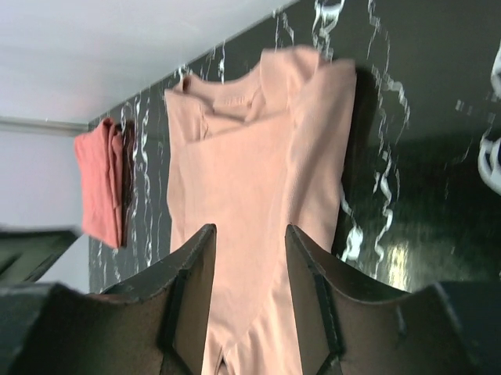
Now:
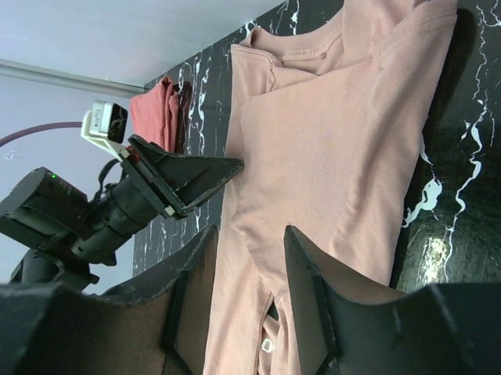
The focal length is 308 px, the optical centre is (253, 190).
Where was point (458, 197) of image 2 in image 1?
[376, 247]
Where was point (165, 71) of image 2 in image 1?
[107, 110]
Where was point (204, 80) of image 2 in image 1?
[145, 121]
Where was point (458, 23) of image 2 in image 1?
[358, 83]
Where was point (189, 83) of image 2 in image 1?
[131, 122]
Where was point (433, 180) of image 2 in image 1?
[355, 228]
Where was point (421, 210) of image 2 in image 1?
[348, 257]
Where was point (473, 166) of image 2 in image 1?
[386, 218]
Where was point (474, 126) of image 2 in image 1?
[382, 180]
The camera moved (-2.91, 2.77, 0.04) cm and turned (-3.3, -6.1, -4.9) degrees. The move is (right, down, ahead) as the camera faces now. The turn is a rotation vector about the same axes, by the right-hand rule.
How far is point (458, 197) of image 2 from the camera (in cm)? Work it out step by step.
Same point in image 1: (376, 247)
Lens distortion: small
Corrected for the turn = (376, 247) rotated by (3.3, 6.1, 4.9) degrees = (409, 243)
Parallax in x = 409 − 458 = -49 px
Pixels from centre = 409 − 253 = 156 px
Depth = (focal length × move right − pixels from centre × move ahead) ÷ parallax = (308 × (-2.91) − 156 × 0.04) ÷ (-49) = (-896.28 − 6.24) ÷ (-49) = -902.52 ÷ (-49) = 18.4 cm
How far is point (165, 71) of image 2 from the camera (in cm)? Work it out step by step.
Same point in image 1: (107, 110)
Lens distortion: small
Corrected for the turn = (107, 110) rotated by (3.3, 6.1, 4.9) degrees = (151, 84)
Parallax in x = 151 − 165 = -14 px
Pixels from centre = 151 − 253 = -102 px
Depth = (focal length × move right − pixels from centre × move ahead) ÷ parallax = (308 × (-2.91) − (-102) × 0.04) ÷ (-14) = (-896.28 − (-4.08)) ÷ (-14) = -892.2 ÷ (-14) = 63.7 cm
